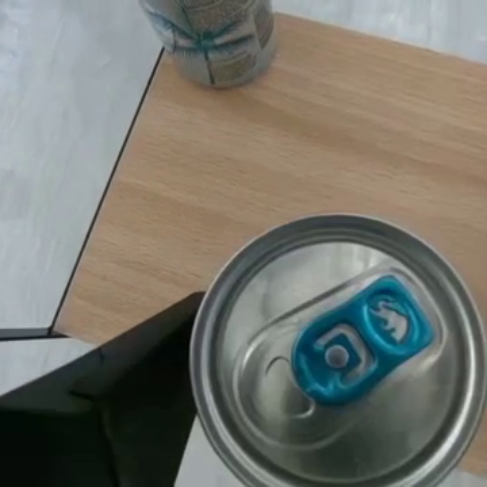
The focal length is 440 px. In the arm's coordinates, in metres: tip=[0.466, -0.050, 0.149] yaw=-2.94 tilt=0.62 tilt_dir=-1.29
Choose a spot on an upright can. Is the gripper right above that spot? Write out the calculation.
Upright can: at (338, 355)
Where the gripper would land: (350, 315)
Gap right in the picture ≈ -0.003 m
Gap up in the picture ≈ -0.010 m
Picture right, in the arm's axes = (cos(yaw), sin(yaw)) = (cos(-2.94), sin(-2.94)) = (-0.980, -0.200)
Picture up, in the arm's axes = (-sin(yaw), cos(yaw)) = (0.200, -0.980)
Move = gap right × picture right + gap up × picture up = -0.003 × (-0.980, -0.200) + (-0.010) × (0.200, -0.980) = (0.001, 0.010) m
Goal = tip + move = (0.466, -0.050) + (0.001, 0.010) = (0.467, -0.040) m
Length of the move = √(0.001² + 0.010²) = 0.010 m
Lined up (within 0.02 m)? 0.010 < 0.02, so yes
